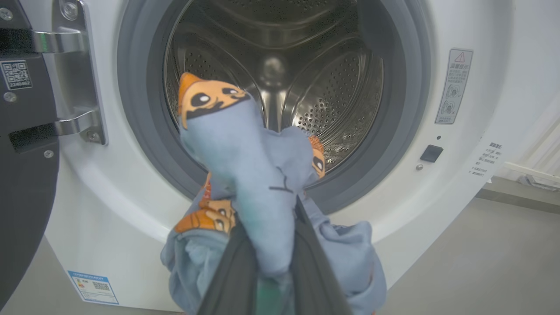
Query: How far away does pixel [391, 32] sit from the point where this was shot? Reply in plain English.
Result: I'd say 192 mm.
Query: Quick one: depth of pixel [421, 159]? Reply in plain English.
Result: 260 mm.
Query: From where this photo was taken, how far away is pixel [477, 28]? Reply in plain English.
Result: About 186 mm.
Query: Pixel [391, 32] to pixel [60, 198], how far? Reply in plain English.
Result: About 397 mm, straight-line.
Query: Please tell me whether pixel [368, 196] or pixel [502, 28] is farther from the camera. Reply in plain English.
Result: pixel [368, 196]
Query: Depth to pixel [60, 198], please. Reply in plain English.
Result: 244 mm or so.
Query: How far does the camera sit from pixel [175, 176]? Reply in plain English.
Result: That's 253 mm.
